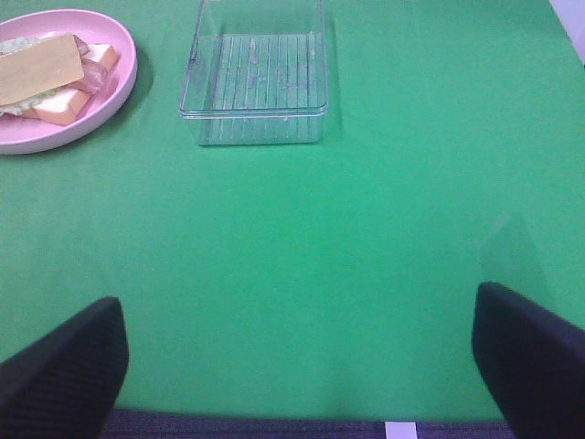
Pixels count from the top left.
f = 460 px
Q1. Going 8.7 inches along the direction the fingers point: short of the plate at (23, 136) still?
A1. Yes

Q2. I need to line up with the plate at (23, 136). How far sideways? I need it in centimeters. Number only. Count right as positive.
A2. -25.3

